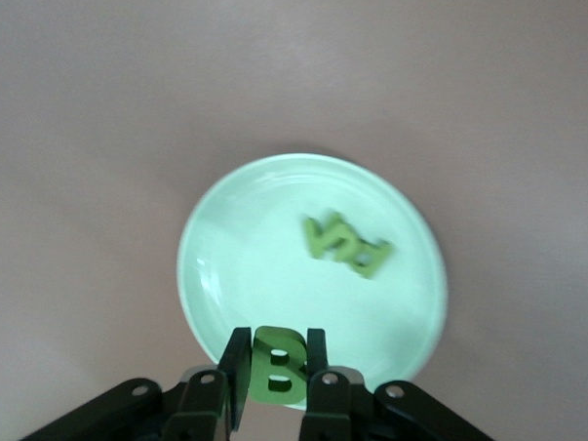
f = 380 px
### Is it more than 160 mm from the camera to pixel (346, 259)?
yes

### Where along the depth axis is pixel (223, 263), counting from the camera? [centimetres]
31.3

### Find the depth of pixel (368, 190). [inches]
10.5

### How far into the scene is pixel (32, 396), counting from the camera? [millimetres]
413

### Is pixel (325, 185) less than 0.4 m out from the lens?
yes

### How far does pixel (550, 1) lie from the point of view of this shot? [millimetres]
231

